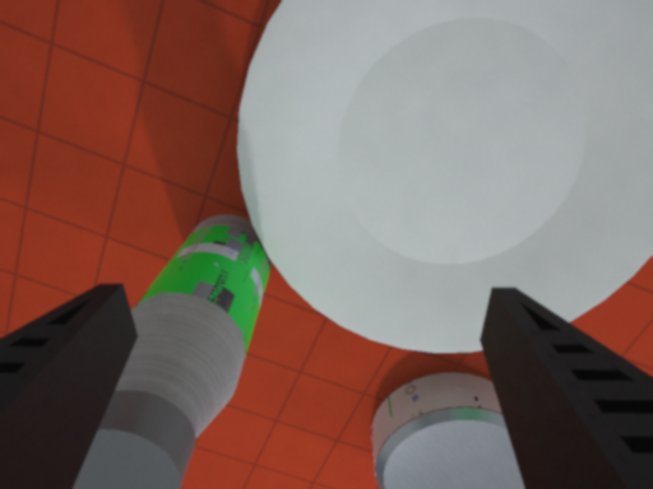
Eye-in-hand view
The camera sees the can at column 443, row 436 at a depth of 226 millimetres.
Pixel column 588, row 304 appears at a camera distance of 213 millimetres.
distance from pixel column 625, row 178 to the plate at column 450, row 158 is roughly 75 millimetres
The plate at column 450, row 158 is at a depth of 202 millimetres.
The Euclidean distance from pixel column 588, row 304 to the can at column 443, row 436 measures 94 millimetres.
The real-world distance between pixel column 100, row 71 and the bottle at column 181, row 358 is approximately 136 millimetres.
